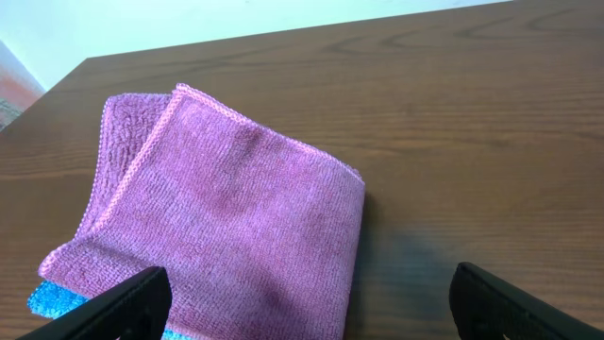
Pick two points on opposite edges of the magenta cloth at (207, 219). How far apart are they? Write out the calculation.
Actual size ≈ 15.5 cm
Opposite edges: (95, 174), (351, 277)
Size in pixels = √((351 − 95)² + (277 − 174)²) = 276 px
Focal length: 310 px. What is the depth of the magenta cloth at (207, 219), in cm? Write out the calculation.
Distance = focal length × actual size / size in pixels = 310 × 15.5 / 276 = 17.4 cm
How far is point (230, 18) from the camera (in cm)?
57.6
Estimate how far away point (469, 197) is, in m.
0.260
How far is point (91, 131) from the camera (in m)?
0.440
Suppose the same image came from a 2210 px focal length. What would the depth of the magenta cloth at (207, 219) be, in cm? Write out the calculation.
Distance = focal length × actual size / size in pixels = 2210 × 15.5 / 276 = 124.1 cm
